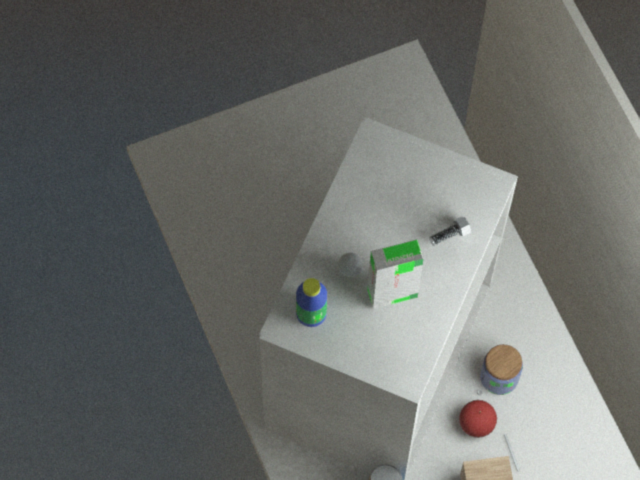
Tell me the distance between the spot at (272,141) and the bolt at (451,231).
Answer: 0.78 m.
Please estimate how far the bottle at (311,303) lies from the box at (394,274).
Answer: 0.15 m.
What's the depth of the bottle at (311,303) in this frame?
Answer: 3.17 m.
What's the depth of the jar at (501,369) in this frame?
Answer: 3.67 m.
